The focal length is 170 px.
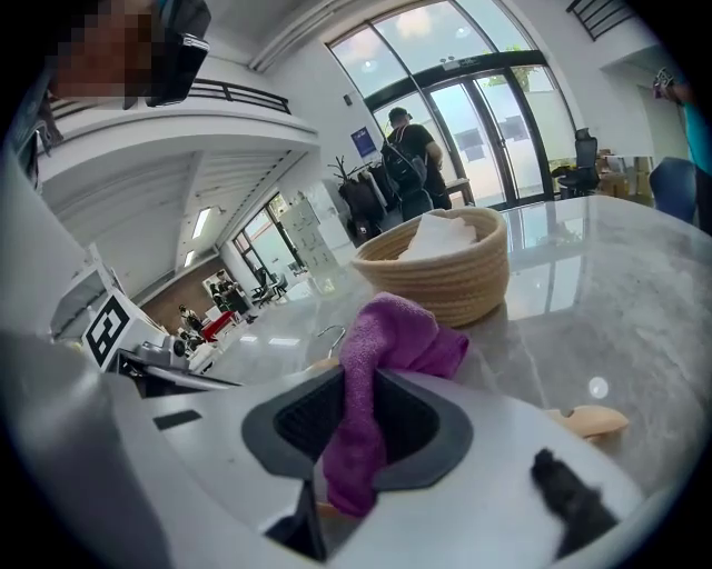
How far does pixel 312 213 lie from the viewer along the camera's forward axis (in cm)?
295.8

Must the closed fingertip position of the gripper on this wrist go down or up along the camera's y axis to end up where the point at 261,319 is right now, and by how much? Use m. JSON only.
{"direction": "down", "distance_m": 0.070}

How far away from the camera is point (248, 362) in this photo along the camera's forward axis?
313mm

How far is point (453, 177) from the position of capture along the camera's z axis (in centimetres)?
240.3

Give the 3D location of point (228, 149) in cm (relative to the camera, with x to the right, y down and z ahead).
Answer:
(-192.0, -198.8, 168.9)

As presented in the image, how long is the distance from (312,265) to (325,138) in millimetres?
2591

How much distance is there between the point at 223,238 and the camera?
190.01 inches

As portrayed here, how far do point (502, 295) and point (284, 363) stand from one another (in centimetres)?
31.9

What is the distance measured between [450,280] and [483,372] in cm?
8.7

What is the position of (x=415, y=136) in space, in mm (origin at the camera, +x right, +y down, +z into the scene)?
(445, -1177, 1038)

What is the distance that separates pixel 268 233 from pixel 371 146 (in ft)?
11.84

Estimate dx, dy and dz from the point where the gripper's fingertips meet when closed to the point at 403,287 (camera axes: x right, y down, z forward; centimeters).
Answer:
(5.2, -5.0, 6.1)

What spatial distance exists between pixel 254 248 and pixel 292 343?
227.49 inches

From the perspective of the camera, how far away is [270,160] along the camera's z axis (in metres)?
2.72

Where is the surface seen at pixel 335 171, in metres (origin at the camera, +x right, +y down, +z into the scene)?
(-0.446, -2.113, 2.786)

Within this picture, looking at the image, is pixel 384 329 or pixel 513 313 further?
pixel 513 313

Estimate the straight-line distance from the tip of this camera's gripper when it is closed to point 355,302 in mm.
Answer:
227

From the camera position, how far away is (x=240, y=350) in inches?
15.27

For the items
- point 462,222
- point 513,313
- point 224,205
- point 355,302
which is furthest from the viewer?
point 224,205

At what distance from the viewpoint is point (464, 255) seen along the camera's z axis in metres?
0.12

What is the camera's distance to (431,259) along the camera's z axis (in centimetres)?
13.4

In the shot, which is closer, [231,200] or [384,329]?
[384,329]

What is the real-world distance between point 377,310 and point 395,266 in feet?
0.23

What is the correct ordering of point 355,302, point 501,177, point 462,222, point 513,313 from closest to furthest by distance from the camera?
point 513,313 → point 462,222 → point 355,302 → point 501,177

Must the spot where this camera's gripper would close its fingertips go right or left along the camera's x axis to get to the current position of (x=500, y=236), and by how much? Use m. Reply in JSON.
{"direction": "right", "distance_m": 0.121}

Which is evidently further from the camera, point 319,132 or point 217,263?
point 217,263

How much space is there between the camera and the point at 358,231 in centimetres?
250.7
